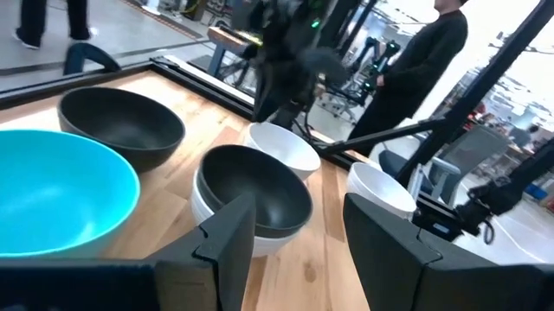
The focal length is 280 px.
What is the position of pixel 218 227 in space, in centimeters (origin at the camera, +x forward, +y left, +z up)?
(7.5, 1.6, -1.9)

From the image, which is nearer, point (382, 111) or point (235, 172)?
point (235, 172)

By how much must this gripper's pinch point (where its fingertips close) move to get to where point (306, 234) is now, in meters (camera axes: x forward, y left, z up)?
(0.355, -0.036, -0.108)

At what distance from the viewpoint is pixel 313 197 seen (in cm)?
57.5

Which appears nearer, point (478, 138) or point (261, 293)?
point (261, 293)

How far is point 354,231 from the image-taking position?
93 millimetres

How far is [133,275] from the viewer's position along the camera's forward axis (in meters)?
0.035

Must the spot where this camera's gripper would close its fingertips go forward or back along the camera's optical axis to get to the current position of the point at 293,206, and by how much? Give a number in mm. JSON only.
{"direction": "forward", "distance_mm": 265}

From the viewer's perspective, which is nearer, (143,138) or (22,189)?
(22,189)

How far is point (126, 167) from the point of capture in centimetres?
29.4

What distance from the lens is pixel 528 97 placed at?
3.846 meters

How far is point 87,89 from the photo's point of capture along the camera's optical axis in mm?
378

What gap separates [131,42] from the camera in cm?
325.0

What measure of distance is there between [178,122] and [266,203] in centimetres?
18.1

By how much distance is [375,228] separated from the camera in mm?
78

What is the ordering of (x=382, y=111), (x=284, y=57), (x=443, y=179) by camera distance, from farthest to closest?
(x=443, y=179), (x=382, y=111), (x=284, y=57)

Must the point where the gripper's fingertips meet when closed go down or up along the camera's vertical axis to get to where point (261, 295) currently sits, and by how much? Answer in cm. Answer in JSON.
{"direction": "down", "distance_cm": 14.3}

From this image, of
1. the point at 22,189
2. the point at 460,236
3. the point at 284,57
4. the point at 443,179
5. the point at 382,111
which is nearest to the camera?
the point at 22,189

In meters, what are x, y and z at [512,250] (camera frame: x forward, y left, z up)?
(2.928, -2.463, -0.985)

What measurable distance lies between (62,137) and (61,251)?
14.8 centimetres

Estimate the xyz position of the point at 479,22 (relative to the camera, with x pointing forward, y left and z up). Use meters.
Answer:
(3.376, -2.440, 1.648)

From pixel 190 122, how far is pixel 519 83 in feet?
16.189

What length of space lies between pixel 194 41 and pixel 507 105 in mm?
4804

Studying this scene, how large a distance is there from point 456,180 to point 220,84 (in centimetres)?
205.3

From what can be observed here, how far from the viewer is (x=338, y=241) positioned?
1.606ft

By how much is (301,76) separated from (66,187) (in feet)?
1.087

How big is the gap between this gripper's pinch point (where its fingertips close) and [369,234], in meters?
0.032
